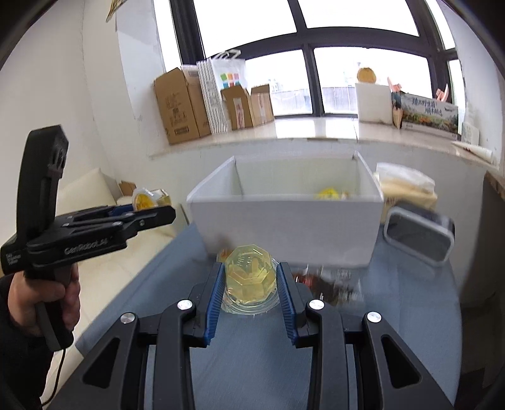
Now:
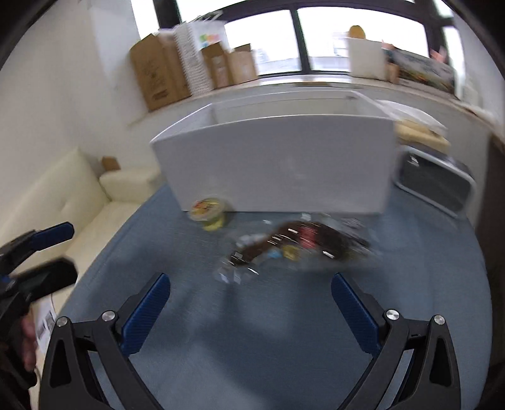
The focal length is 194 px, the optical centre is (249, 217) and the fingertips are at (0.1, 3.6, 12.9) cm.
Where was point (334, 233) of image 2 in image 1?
[327, 284]
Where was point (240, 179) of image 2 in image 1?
[258, 236]
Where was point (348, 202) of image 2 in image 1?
[341, 258]
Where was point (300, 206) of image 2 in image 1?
[303, 259]
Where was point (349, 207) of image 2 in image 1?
[342, 262]
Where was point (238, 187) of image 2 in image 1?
[256, 242]
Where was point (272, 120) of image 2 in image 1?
[286, 200]
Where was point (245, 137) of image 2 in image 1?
[265, 210]
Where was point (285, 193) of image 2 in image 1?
[292, 249]
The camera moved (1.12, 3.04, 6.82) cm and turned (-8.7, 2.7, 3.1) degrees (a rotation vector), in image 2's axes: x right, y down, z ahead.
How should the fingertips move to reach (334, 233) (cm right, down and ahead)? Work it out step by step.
Match in image 1: (327, 284)
Lens distortion: too large to triangulate
Depth by eye ≈ 18.3 cm
Right of the camera ≈ 8.7 cm
Down from the camera ≈ 1.6 cm
From the fingertips = (right, down, depth) − fingertips = (8.7, 1.6, 18.3) − (0.1, 3.6, 12.9) = (8.6, -2.0, 5.4) cm
Is that point where the fingertips would close? no
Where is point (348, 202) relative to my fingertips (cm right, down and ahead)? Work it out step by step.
Match in image 1: (341, 258)
Lens distortion: too large to triangulate
Depth by eye ≈ 20.4 cm
Right of the camera ≈ 11.6 cm
Down from the camera ≈ -1.8 cm
From the fingertips = (right, down, depth) − fingertips = (11.6, -1.8, 20.4) − (0.1, 3.6, 12.9) = (11.5, -5.4, 7.5) cm
Is that point where the fingertips would close? no
